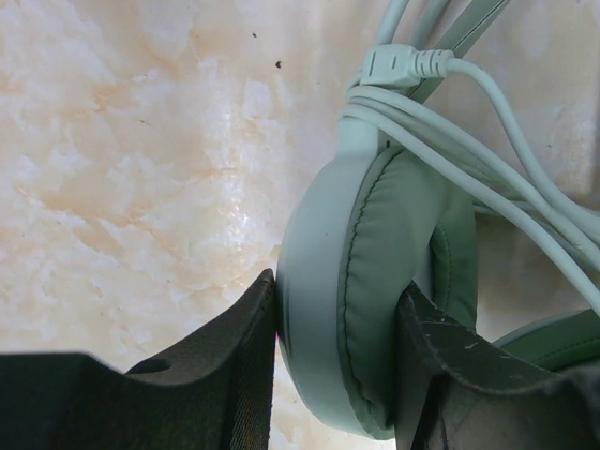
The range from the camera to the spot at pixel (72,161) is 9.3 inches.
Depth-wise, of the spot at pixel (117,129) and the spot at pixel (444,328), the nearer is the spot at pixel (444,328).
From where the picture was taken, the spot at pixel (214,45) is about 8.0 inches away.
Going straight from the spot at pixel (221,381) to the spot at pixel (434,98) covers 6.1 inches.
